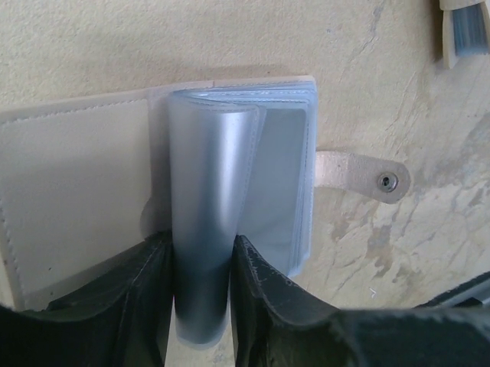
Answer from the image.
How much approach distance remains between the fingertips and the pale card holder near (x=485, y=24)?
Around 10.5 centimetres forward.
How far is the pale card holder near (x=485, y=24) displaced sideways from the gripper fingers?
Close to 15.4 centimetres right.
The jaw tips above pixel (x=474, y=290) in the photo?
Yes.
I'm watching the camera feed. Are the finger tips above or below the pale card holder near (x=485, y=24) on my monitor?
The finger tips appear below the pale card holder near (x=485, y=24) in the picture.
